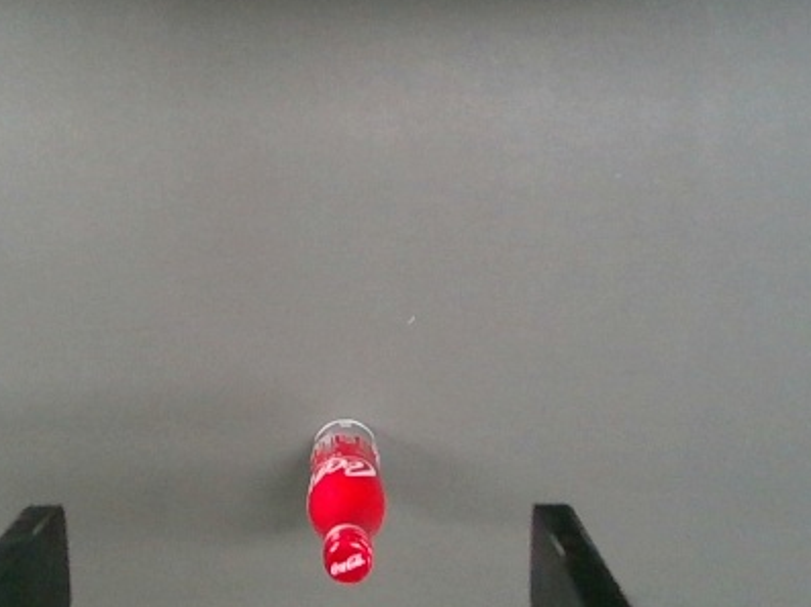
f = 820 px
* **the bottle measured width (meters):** 0.05
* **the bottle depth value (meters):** 0.55
